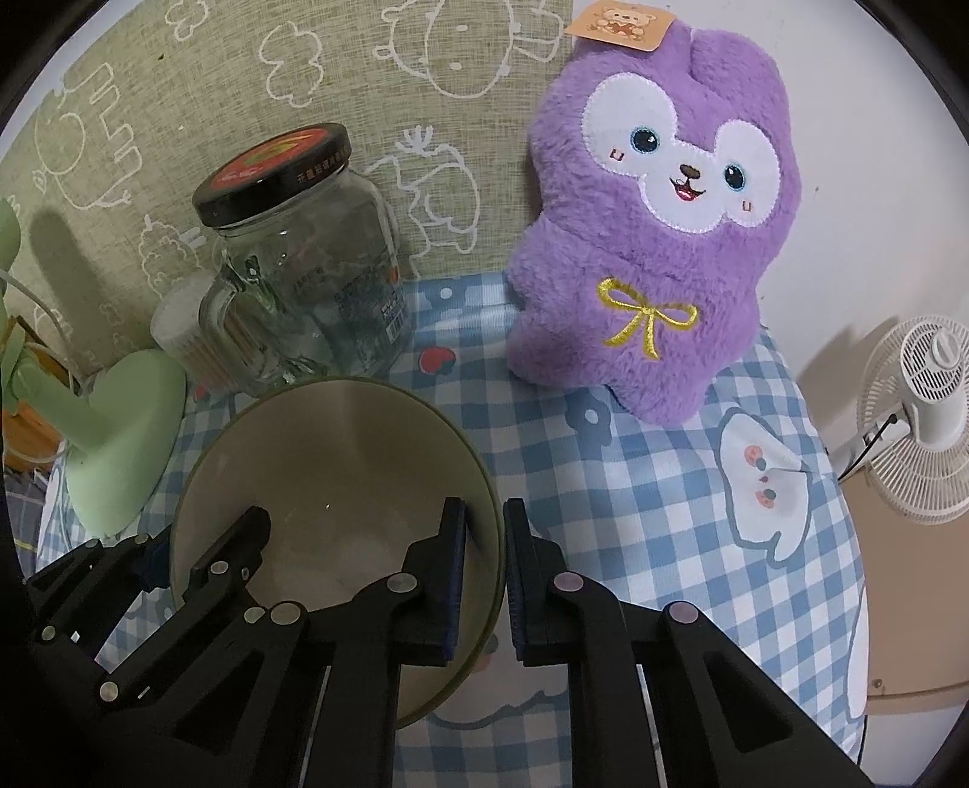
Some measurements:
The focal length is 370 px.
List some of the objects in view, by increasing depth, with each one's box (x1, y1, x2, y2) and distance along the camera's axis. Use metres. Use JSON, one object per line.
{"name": "purple plush toy", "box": [507, 21, 801, 426], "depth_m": 0.108}
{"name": "glass jar", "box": [193, 124, 412, 378], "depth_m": 0.123}
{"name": "white cotton swab container", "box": [150, 271, 263, 398], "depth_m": 0.187}

